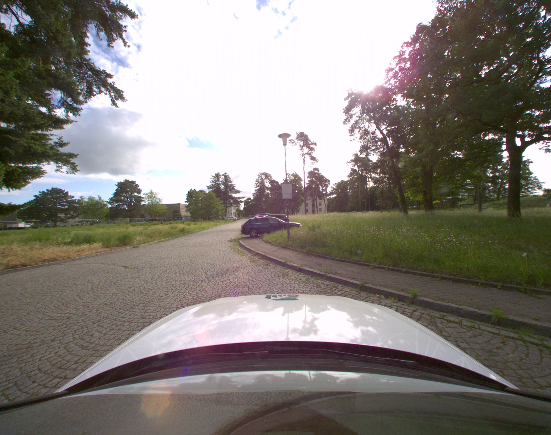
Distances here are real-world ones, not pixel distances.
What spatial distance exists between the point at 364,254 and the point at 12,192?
1436cm

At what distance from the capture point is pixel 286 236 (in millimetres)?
10760

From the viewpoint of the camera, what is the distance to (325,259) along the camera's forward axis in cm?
686

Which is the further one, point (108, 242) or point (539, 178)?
point (539, 178)

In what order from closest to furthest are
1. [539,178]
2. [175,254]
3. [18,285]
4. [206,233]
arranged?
[18,285]
[175,254]
[206,233]
[539,178]

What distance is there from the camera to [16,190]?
890cm

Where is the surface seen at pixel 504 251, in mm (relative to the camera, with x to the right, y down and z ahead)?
(5839, 905, 5354)

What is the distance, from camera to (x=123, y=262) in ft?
24.6

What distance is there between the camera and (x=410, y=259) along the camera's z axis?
530cm

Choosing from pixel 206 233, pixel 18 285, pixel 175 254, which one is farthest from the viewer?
pixel 206 233

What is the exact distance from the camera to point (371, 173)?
256 ft

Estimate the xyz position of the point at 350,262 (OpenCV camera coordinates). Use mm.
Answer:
(2102, 1353, 6136)

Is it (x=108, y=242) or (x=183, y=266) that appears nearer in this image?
(x=183, y=266)

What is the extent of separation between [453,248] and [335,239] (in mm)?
3433

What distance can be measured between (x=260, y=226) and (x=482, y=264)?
1197 centimetres

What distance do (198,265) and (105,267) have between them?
3.11 meters

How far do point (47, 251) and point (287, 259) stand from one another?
1061 centimetres

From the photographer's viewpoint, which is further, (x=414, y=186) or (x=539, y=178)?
(x=539, y=178)

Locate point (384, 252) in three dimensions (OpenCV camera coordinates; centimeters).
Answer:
(301, 103, 589)

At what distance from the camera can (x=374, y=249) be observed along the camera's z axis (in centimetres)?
626

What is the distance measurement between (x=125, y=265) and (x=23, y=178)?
623cm

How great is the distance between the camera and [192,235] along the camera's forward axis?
63.2 ft

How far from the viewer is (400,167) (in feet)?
89.4
